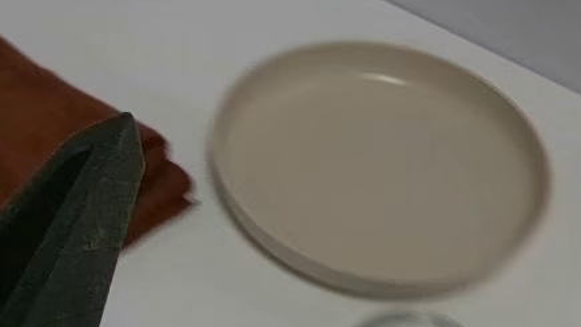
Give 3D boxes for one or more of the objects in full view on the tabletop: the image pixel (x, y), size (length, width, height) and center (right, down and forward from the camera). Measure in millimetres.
- beige plate: [365, 168], [206, 195, 19], [58, -2, 551] mm

